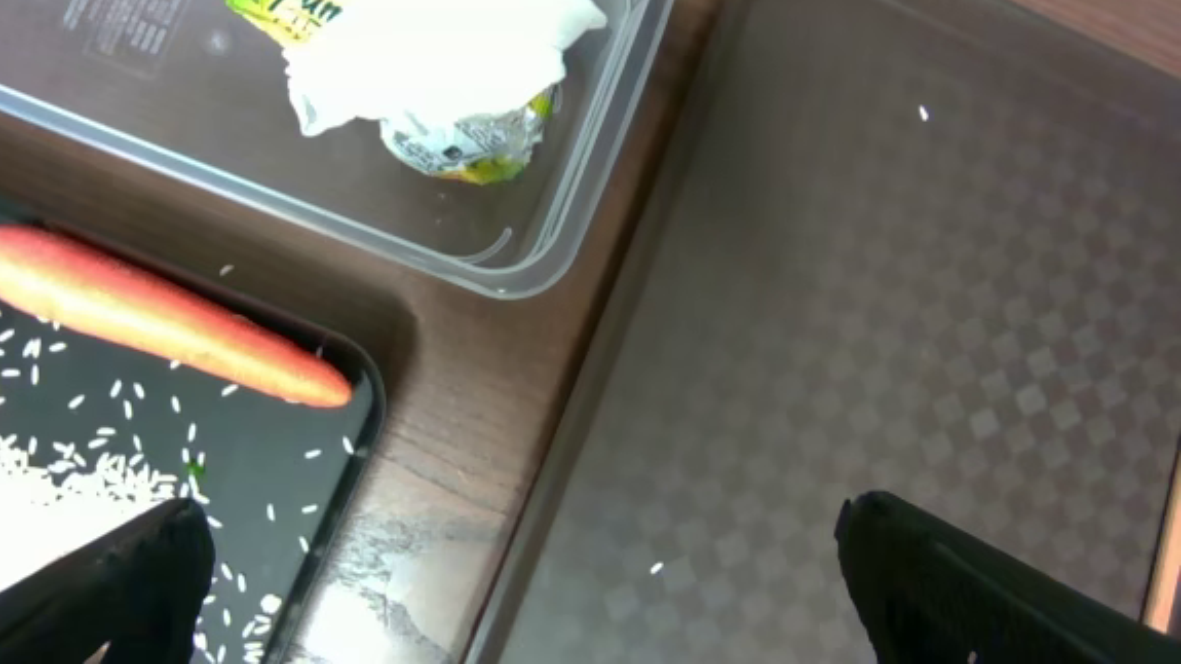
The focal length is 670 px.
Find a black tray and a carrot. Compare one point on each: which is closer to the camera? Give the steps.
Black tray: pixel (257, 434), depth ≈ 25.6 cm
Carrot: pixel (64, 282), depth ≈ 22.9 cm
Compare the depths: 22.9 < 25.6
Closer: carrot
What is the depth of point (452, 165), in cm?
22.2
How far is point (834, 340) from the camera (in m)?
0.28
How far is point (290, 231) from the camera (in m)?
0.27
